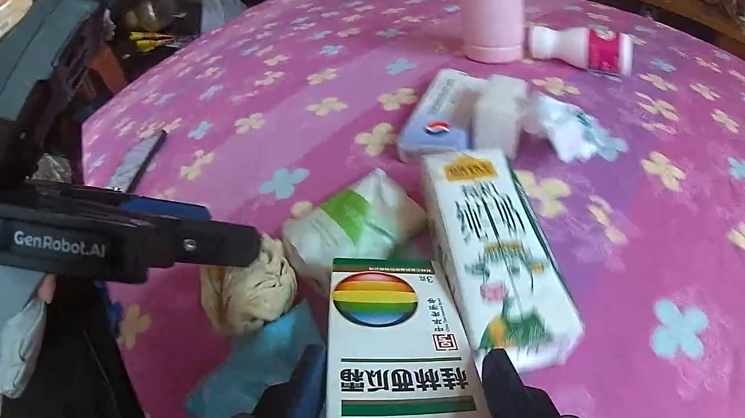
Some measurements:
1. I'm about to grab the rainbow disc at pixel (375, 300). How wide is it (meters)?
Best guess: 0.032 m.
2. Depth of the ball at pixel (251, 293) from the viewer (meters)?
Maybe 0.160 m.
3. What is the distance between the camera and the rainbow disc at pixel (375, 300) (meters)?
Somewhere near 0.137 m.
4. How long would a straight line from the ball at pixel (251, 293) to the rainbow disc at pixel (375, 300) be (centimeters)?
6.4 cm
